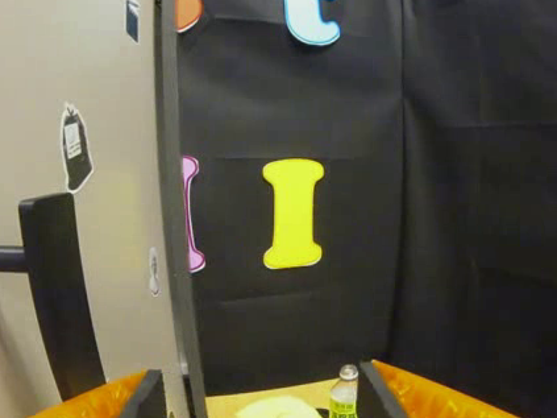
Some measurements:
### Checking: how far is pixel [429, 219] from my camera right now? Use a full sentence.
Looking through the camera, pixel [429, 219] is about 109.5 cm away.

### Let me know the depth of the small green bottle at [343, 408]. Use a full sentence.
In camera coordinates, the small green bottle at [343, 408] has a depth of 66.6 cm.

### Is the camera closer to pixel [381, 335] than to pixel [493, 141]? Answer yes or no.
No.

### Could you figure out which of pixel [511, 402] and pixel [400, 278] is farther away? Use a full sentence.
Given pixel [511, 402] and pixel [400, 278], the farther one from the lens is pixel [400, 278].

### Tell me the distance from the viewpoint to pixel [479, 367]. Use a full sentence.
From the lens, pixel [479, 367] is about 95.7 cm away.

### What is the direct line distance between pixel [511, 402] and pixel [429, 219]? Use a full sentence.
The actual distance between pixel [511, 402] and pixel [429, 219] is close to 60.0 cm.

